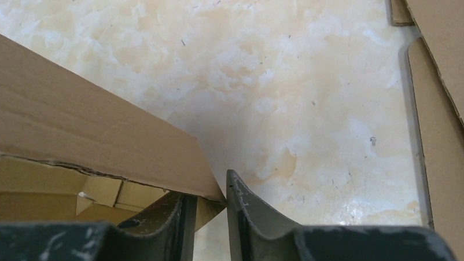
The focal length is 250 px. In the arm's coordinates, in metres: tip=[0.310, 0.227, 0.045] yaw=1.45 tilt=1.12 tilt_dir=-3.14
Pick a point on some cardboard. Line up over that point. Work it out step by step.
Cardboard: pixel (441, 127)
Where the gripper would land: (212, 175)
Offset right in the picture ≈ 0.134 m
Offset up in the picture ≈ 0.027 m
Picture right, in the arm's axes = (cos(yaw), sin(yaw)) = (cos(1.45), sin(1.45)) = (0.121, 0.993)
Picture up, in the arm's axes = (-sin(yaw), cos(yaw)) = (-0.993, 0.121)
Move = offset right * picture right + offset up * picture up = 0.134 * (0.121, 0.993) + 0.027 * (-0.993, 0.121) = (-0.011, 0.136) m
Goal = tip + move = (0.310, 0.227) + (-0.011, 0.136) = (0.299, 0.363) m
Distance to move = sqrt((-0.011)^2 + 0.136^2) = 0.136 m
Lined up before moving (within 0.02 m)? 0.136 >= 0.02, so no
